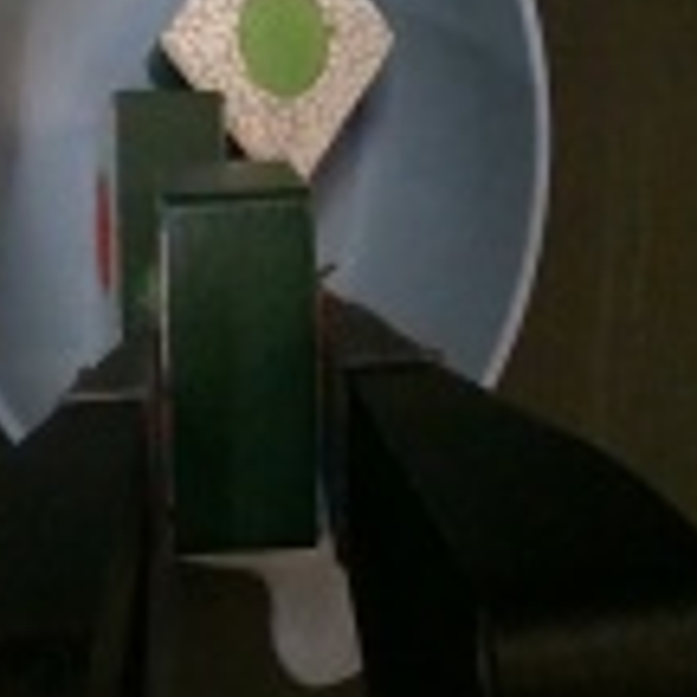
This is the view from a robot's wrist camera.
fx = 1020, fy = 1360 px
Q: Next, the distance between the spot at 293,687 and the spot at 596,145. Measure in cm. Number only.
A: 11.8
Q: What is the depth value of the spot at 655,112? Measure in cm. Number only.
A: 25.4
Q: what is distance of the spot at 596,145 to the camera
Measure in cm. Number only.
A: 24.9
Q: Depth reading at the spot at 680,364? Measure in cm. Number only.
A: 25.9
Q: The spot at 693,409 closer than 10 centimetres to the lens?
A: No.
